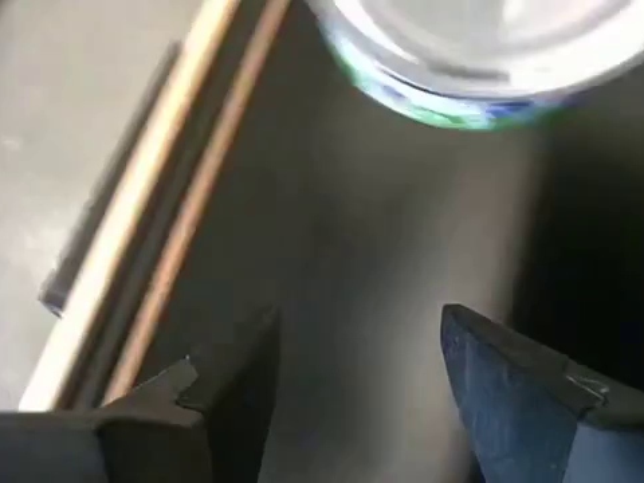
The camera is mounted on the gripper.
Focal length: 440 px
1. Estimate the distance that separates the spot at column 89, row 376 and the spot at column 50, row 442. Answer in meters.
About 0.236 m
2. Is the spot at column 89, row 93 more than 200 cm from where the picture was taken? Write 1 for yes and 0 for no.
0
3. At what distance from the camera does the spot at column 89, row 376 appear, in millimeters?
About 237 mm
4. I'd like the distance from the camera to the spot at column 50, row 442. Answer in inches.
About 1.4 in
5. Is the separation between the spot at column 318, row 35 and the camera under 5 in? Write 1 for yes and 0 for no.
0
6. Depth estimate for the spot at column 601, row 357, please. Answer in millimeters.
About 259 mm
